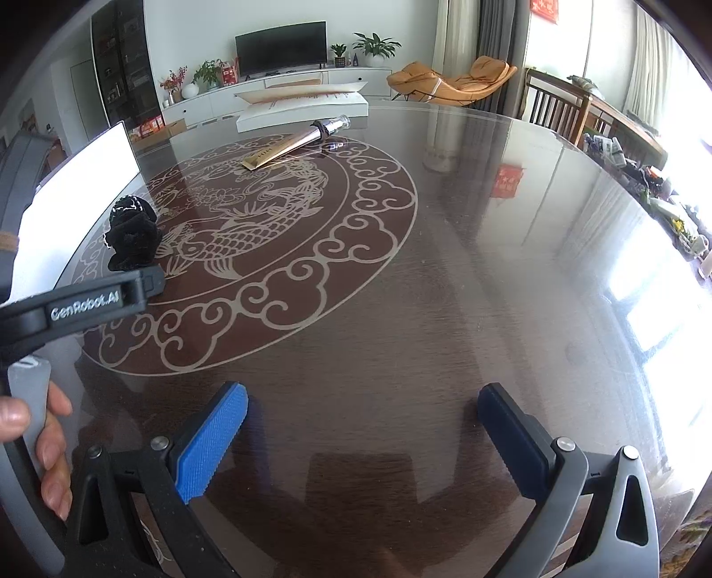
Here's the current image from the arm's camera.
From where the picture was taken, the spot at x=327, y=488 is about 9 cm away.
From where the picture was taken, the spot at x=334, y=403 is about 11 cm away.
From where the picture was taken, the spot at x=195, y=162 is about 28 cm away.
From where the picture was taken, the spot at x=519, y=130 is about 38 cm away.
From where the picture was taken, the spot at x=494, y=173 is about 24 cm away.
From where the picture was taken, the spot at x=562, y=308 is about 14 cm away.
